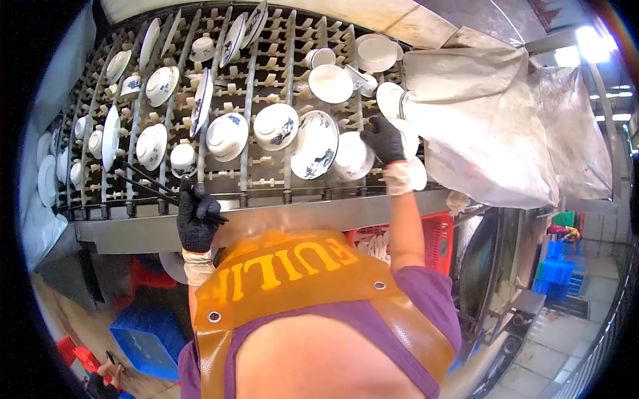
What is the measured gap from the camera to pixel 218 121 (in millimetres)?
387

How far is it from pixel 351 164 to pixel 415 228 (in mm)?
200

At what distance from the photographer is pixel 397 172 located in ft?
1.239

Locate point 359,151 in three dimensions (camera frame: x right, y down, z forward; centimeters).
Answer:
(9.0, -10.8, 44.5)

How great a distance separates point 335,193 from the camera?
1.742 ft

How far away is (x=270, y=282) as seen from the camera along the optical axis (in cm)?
21.4

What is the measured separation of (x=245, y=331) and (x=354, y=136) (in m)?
0.444

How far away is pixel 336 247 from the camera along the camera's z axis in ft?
0.928

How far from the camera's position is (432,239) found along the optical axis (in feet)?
2.829

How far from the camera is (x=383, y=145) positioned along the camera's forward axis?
423 millimetres

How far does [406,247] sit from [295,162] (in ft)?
1.042

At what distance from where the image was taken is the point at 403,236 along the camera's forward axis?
1.234 feet

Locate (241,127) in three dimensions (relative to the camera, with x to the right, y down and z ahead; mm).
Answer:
(-169, -152, 399)

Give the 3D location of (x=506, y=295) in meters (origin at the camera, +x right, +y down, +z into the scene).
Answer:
(1.763, 0.936, 1.168)

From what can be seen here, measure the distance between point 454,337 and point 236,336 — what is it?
0.735 feet

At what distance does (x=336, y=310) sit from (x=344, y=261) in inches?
3.49

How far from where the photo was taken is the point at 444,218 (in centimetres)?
80.8
